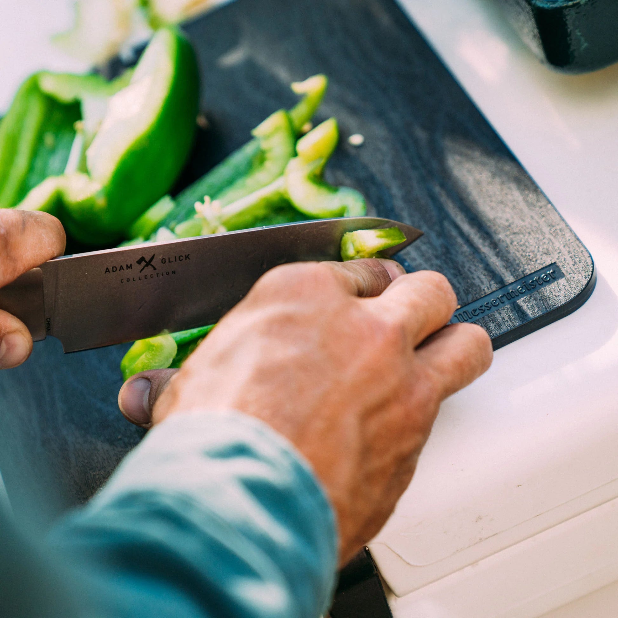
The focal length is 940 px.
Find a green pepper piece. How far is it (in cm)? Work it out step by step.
Location: (133, 145)
Opposite edges: (78, 238), (189, 43)
Size in pixels = √((189 − 78)² + (238 − 43)²) = 224 px
Real size ≈ 11.5 cm
Depth = focal length × real size ÷ size in pixels = 940 × 11.5 ÷ 224 = 48.3 cm
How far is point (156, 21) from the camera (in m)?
0.572
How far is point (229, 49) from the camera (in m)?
0.554
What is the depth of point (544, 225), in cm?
43.2
